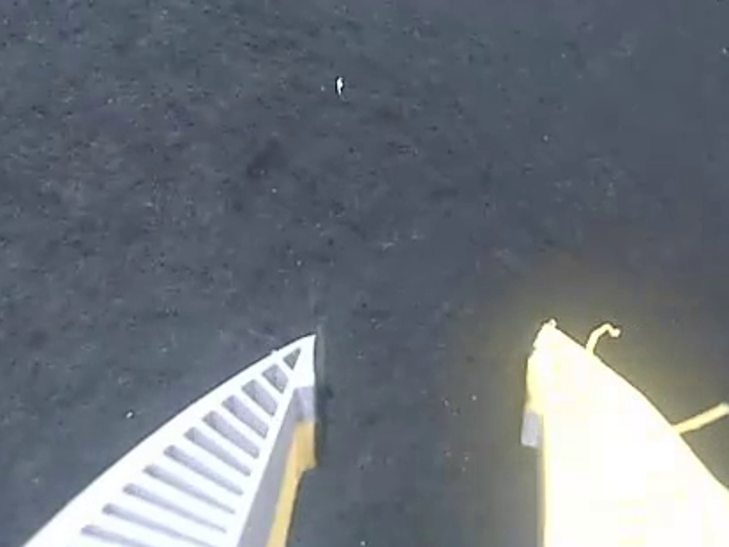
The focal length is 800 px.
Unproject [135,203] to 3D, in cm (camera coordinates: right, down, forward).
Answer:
(-5.9, -1.8, 20.8)

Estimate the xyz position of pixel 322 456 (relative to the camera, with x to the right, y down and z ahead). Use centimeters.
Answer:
(-1.0, 4.2, 19.2)

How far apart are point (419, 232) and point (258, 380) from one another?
0.395ft

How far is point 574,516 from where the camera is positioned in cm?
8.7

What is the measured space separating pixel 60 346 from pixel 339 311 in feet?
0.218

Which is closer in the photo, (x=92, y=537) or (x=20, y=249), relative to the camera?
(x=92, y=537)

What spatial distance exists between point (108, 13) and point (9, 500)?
0.449 feet

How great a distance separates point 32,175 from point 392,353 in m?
0.101

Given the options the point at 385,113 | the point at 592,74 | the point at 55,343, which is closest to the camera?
the point at 55,343

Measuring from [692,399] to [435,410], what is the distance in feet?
0.262

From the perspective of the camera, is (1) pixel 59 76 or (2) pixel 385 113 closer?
(1) pixel 59 76

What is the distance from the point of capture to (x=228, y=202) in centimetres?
21.6

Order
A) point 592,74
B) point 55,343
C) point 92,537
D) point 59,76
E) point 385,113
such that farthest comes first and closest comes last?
1. point 592,74
2. point 385,113
3. point 59,76
4. point 55,343
5. point 92,537

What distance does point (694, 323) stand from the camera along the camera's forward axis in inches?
9.60

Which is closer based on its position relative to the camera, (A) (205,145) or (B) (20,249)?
(B) (20,249)

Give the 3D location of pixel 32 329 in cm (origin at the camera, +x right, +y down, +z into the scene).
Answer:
(-7.4, 1.2, 18.6)

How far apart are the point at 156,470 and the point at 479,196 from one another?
163mm

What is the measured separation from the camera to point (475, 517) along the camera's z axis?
0.196 metres

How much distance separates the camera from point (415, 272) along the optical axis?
0.730 feet

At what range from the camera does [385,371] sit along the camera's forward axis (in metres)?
0.206

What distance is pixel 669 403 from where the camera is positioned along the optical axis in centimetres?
22.7

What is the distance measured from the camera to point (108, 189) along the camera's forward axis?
0.208 m

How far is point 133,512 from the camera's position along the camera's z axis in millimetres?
91
